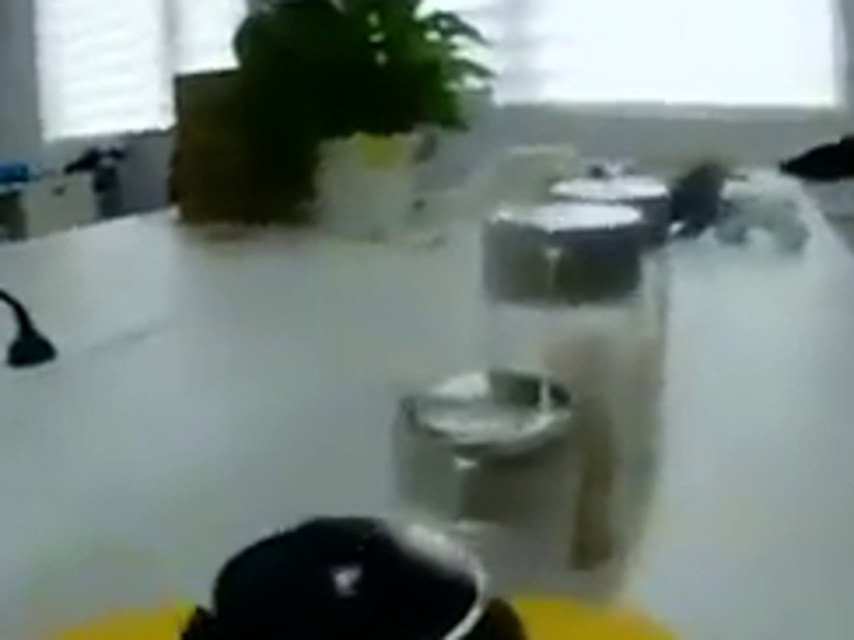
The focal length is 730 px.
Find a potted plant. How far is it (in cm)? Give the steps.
Pixel: (362, 68)
Endpoints: (243, 29), (420, 135)
Size in the image = √((420 - 243)² + (135 - 29)²) = 206 px
True size ≈ 31.4 cm
Depth = focal length · true size / size in the image = 730 · 31.4 / 206 = 111.3 cm
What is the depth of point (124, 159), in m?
3.52
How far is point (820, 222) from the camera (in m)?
0.96
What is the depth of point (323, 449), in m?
0.35
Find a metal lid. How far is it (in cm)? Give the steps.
Pixel: (565, 250)
Endpoints: (484, 251), (642, 251)
Size in the image = 642 - 484 = 158 px
True size ≈ 5.2 cm
Depth = focal length · true size / size in the image = 730 · 5.2 / 158 = 24.0 cm
